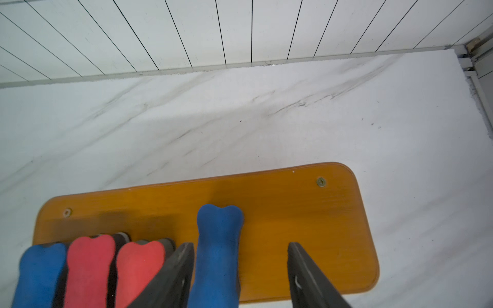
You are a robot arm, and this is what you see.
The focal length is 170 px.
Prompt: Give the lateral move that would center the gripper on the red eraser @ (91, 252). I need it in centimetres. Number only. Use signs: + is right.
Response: -11.8

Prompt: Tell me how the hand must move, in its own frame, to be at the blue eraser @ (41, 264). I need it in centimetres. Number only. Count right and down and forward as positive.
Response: (-15.7, 4.6, 2.1)

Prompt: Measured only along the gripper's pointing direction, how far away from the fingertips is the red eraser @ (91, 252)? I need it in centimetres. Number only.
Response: 2.6

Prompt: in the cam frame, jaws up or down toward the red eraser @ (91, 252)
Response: down

